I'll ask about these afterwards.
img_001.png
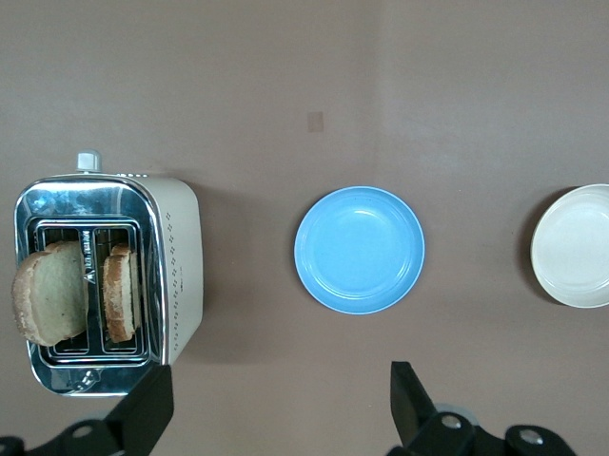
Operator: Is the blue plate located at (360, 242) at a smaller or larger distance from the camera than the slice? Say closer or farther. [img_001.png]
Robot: farther
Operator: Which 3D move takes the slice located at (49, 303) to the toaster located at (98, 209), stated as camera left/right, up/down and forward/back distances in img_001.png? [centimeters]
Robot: right by 4.5 centimeters, up by 9.6 centimeters, forward by 0.9 centimeters
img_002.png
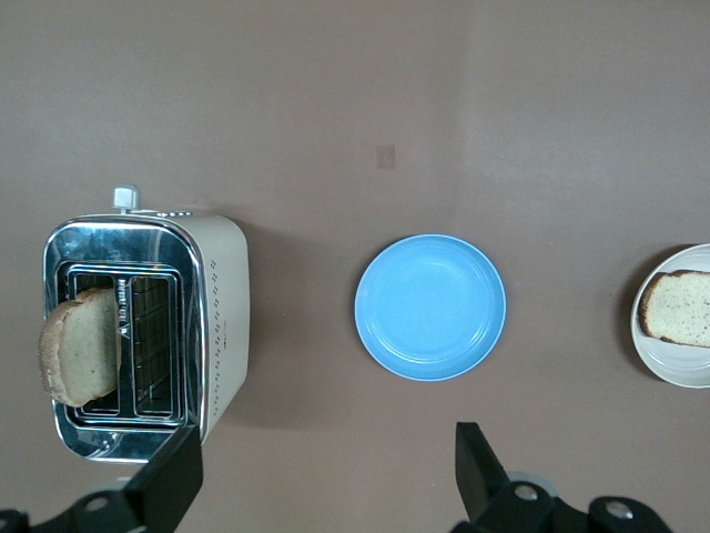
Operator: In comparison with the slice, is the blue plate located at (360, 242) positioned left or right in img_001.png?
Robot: right
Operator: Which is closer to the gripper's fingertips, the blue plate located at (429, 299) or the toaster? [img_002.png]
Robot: the toaster
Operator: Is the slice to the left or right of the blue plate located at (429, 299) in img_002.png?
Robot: left
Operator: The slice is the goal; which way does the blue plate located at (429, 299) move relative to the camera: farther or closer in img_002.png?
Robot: closer
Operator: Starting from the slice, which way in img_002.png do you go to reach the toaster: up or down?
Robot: up
